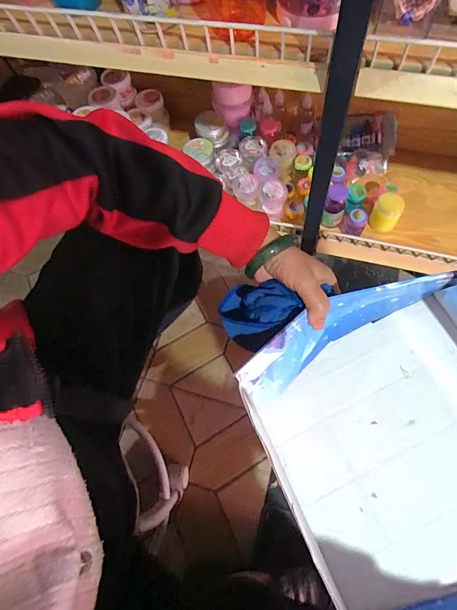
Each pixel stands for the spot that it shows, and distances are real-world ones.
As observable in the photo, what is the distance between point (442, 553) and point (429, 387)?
152 mm

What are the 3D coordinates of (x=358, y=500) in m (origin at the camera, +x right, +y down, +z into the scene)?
(0.137, 0.198, 0.394)

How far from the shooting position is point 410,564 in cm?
38.1

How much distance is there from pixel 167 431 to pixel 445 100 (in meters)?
0.707

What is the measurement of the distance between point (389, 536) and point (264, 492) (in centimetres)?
32.1

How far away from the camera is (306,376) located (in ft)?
1.390

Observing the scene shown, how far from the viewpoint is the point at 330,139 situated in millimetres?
424

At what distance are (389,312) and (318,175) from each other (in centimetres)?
22.4

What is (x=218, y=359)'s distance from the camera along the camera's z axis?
763mm

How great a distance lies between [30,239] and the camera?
0.235 meters

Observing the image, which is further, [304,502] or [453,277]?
[304,502]

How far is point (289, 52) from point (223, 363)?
22.95 inches

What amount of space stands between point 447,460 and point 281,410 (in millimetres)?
180

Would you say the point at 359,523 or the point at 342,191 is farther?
the point at 342,191

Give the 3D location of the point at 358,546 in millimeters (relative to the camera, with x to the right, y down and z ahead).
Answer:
(133, 236, 388)

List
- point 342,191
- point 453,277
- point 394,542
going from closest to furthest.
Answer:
1. point 453,277
2. point 394,542
3. point 342,191

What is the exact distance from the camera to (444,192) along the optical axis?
28.04 inches

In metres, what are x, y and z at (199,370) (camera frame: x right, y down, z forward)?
(-0.058, 0.129, 0.765)

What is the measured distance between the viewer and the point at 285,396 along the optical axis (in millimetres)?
426

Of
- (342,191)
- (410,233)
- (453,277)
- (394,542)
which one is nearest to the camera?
(453,277)

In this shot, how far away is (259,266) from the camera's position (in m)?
0.374

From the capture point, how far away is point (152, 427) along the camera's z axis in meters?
0.738

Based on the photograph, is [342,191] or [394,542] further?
[342,191]
